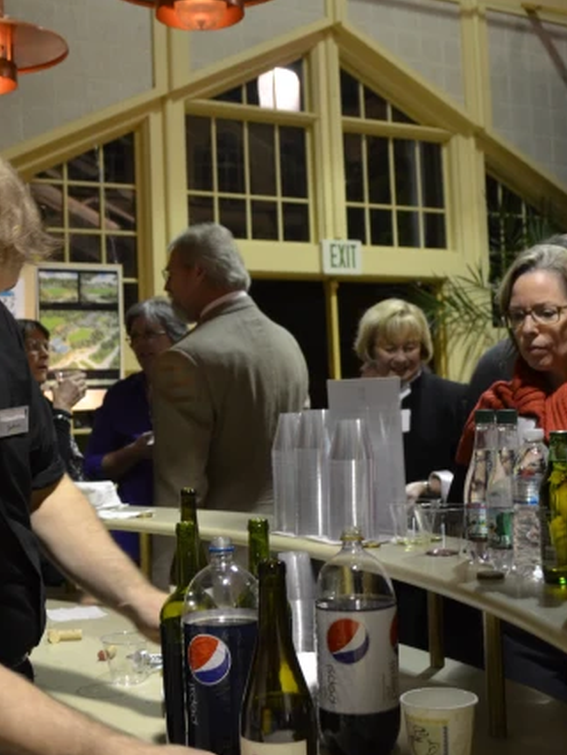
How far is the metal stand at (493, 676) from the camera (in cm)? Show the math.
Opposite edges: (491, 614), (498, 739)
Actual size ~ 20.0 cm
Apparent size = sqrt((498 - 491)**2 + (739 - 614)**2) = 125 px
Focal length ~ 1050 px
Depth = focal length * actual size / apparent size = 1050 * 20.0 / 125 = 168.0 cm
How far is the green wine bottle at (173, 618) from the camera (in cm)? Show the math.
Opposite edges: (184, 520), (171, 744)
Actual size ~ 32.2 cm
Apparent size = sqrt((184 - 171)**2 + (744 - 520)**2) = 224 px
Depth = focal length * actual size / apparent size = 1050 * 32.2 / 224 = 150.9 cm
